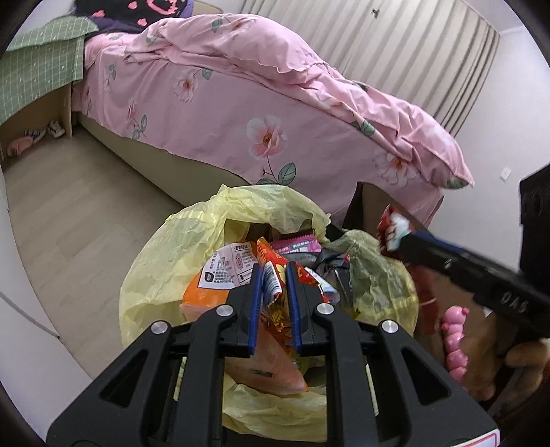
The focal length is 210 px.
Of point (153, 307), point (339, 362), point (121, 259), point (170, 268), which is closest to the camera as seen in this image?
point (339, 362)

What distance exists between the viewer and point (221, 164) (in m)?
0.594

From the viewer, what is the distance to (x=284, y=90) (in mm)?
415

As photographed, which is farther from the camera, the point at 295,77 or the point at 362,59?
the point at 362,59

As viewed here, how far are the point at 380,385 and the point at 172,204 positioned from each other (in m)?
0.883

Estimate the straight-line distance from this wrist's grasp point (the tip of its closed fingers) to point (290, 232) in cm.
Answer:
10.7

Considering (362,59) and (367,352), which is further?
(362,59)

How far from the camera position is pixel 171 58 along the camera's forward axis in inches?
17.94

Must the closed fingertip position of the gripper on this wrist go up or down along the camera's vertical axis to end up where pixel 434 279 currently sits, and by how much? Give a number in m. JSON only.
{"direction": "down", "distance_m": 0.058}

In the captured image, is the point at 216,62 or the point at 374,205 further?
the point at 216,62

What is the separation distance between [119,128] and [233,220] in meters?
0.901

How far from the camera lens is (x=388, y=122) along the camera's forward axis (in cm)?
38.0

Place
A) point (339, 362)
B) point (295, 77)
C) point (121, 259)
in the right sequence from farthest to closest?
point (121, 259) → point (295, 77) → point (339, 362)

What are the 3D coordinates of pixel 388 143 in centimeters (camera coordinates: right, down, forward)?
(25.6, -16.9, 39.4)

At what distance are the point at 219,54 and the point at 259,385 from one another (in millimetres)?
634

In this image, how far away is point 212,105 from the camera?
0.502 metres

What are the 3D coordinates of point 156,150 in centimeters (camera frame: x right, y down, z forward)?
(-43.2, -25.8, 67.0)

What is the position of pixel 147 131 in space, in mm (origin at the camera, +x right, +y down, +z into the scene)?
(-465, -327, 635)

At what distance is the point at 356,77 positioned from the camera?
164.1 centimetres

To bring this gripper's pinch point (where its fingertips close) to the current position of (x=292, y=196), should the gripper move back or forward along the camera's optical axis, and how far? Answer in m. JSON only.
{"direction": "forward", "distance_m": 0.092}

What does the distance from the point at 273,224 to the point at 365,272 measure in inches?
4.66

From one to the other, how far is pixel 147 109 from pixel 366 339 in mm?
840

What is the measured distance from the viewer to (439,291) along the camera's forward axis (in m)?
0.238

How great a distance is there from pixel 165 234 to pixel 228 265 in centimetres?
5.7

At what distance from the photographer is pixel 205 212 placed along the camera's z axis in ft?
0.551

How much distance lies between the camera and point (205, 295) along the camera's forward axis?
116 mm

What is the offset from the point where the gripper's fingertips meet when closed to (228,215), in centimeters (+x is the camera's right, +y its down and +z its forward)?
(-3.9, -3.9, 5.4)
